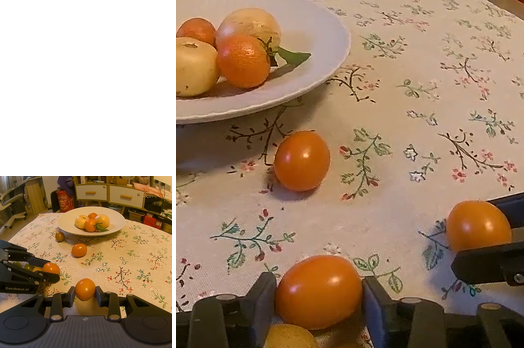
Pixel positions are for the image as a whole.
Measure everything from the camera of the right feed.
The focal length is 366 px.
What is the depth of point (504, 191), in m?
0.21
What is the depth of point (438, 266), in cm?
17.9
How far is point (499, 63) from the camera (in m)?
0.32
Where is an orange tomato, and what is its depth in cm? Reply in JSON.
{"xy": [318, 291], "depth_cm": 14.2}
